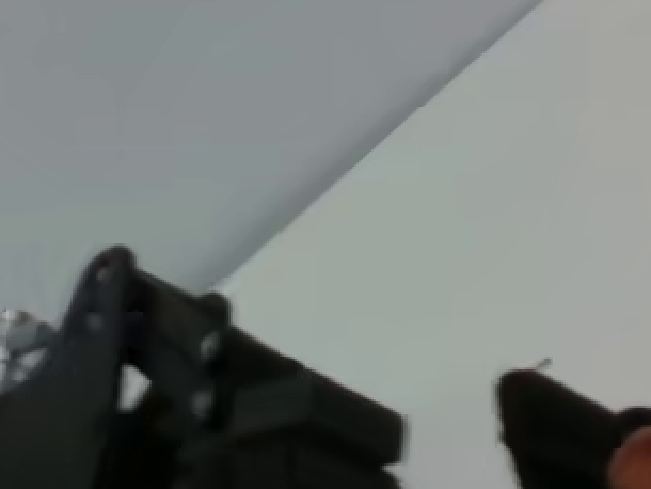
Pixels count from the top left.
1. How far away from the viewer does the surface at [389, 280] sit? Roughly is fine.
Estimated at 64 cm.
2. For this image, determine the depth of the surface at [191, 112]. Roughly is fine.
Around 70 cm.
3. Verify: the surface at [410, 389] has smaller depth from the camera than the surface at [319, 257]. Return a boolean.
True
